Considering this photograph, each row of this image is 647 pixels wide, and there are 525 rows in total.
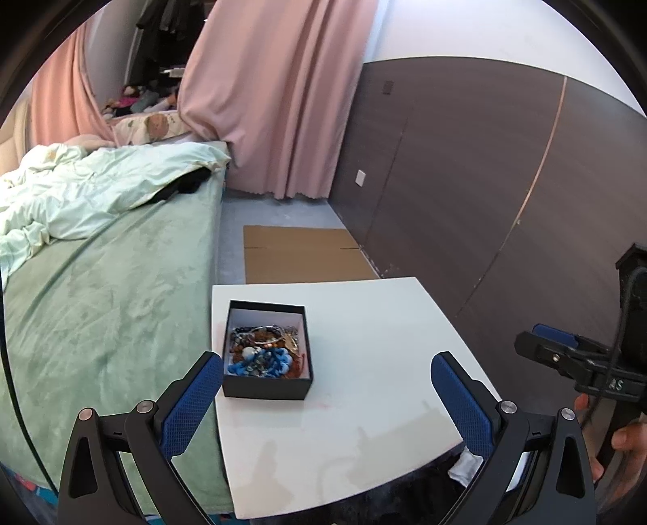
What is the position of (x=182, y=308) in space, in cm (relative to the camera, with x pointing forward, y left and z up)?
(35.3, 23.0, -4.4)

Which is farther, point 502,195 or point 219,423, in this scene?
point 502,195

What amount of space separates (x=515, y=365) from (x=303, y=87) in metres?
1.749

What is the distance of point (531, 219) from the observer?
1.724 feet

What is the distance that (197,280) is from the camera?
41.1 centimetres

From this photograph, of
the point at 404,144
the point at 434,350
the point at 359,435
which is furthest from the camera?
the point at 404,144

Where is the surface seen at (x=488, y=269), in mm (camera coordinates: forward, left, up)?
(693, -534, 37)

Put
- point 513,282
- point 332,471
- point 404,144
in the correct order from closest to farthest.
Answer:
point 332,471 → point 513,282 → point 404,144

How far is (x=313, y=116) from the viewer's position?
1367 mm

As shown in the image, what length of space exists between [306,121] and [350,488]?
172.2 centimetres

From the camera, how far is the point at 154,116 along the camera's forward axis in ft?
3.559

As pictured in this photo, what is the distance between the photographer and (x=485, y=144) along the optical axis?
24.84 inches

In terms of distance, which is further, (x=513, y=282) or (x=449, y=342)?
(x=513, y=282)

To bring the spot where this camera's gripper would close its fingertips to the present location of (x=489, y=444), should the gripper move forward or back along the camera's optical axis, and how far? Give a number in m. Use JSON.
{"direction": "back", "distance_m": 0.077}

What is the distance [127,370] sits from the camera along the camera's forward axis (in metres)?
0.241

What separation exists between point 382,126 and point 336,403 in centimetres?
138.6

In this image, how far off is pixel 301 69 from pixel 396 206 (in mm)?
1049

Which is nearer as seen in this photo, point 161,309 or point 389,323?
point 161,309

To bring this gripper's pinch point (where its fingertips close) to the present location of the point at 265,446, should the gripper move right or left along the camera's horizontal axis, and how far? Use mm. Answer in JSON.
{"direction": "left", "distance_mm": 68}

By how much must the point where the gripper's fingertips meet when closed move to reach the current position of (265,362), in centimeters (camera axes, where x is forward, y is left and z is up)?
(16.0, 7.4, -6.7)

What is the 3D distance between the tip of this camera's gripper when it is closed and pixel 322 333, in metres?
0.259

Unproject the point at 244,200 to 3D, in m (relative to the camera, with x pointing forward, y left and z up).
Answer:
(1.678, 0.589, 0.581)

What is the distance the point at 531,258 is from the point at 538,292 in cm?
10.1

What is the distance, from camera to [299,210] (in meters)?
1.727

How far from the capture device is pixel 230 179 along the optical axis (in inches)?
59.67

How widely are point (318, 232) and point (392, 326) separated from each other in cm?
118.3

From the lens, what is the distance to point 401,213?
1.108 meters
